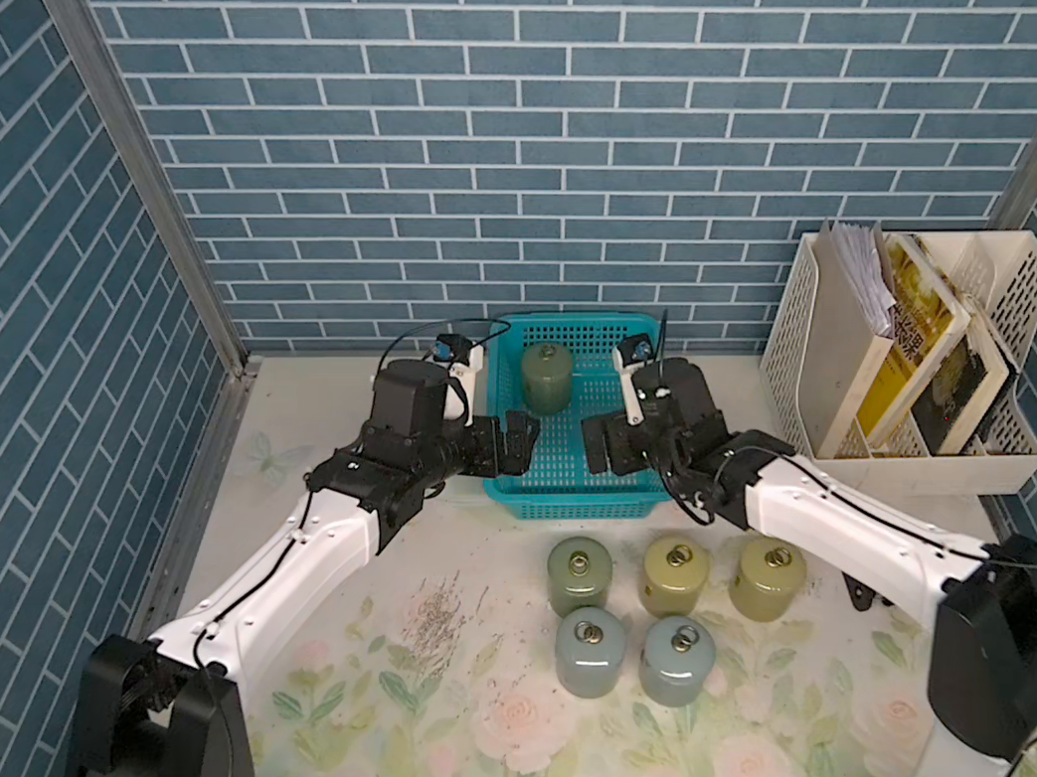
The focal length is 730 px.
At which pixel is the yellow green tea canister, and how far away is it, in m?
(579, 569), 0.879 m
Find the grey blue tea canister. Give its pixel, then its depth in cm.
(592, 641), 82.2 cm
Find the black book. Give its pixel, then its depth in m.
(955, 398), 1.003 m
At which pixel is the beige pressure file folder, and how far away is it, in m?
(846, 349), 0.844 m
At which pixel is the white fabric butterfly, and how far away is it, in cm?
(259, 446), 112.1 cm
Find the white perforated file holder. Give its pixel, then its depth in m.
(892, 360), 1.018 m
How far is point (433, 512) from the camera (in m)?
1.039
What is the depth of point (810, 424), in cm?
101.9
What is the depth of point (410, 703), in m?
0.871
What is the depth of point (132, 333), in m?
0.981
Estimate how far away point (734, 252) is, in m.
1.120
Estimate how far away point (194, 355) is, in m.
1.159
